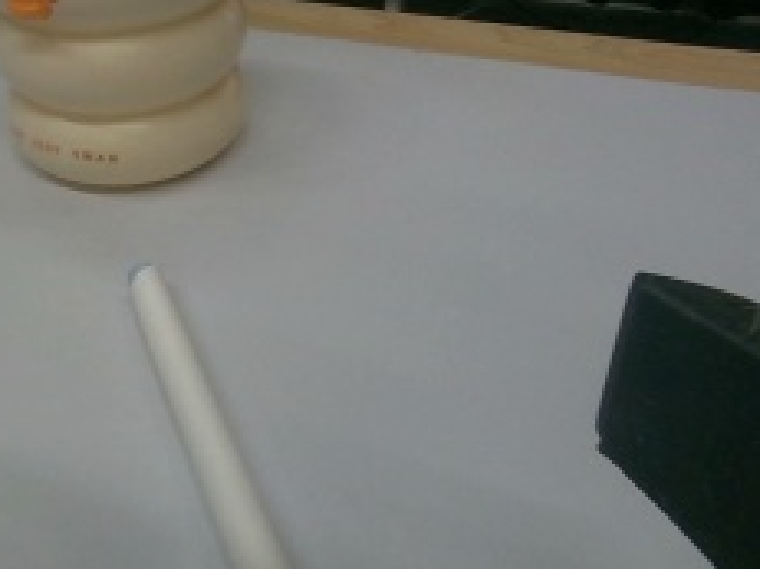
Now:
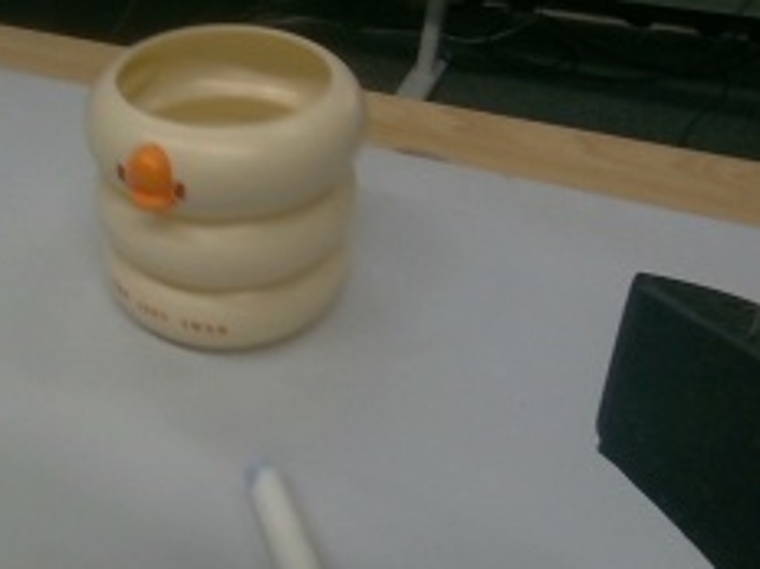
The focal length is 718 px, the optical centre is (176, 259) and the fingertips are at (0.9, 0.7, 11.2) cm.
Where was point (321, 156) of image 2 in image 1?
out of view
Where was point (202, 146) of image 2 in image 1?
out of view
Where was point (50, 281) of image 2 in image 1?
out of view
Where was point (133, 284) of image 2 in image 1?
[28, 123]
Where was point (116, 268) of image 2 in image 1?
[14, 113]
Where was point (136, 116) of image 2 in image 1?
out of view
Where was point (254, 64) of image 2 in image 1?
out of view
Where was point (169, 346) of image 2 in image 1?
[67, 189]
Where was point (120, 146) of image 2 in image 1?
out of view
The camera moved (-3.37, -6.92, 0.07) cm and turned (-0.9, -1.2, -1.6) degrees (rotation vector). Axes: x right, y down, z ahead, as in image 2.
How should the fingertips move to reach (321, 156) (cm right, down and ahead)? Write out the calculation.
Match in image 1: out of view, so can't triangulate
Estimated depth ~ 23.8 cm
Right of the camera = (x - centre x) * depth / focal length = (321 - 176) * 23.8 / 718 = 4.8 cm
Down from the camera = (y - centre y) * depth / focal length = (156 - 259) * 23.8 / 718 = -3.4 cm
From the fingertips = (right, down, depth) - fingertips = (4.8, -3.4, 23.8) - (0.9, 0.7, 11.2) = (3.9, -4.1, 12.6) cm
If I closed now, would that point be between the fingertips? no
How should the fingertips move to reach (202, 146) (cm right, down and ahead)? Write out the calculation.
Match in image 1: out of view, so can't triangulate
Estimated depth ~ 22.8 cm
Right of the camera = (x - centre x) * depth / focal length = (202 - 176) * 22.8 / 718 = 0.8 cm
Down from the camera = (y - centre y) * depth / focal length = (146 - 259) * 22.8 / 718 = -3.6 cm
From the fingertips = (right, down, depth) - fingertips = (0.8, -3.6, 22.8) - (0.9, 0.7, 11.2) = (-0.1, -4.3, 11.6) cm
If I closed now, would that point be between the fingertips? no
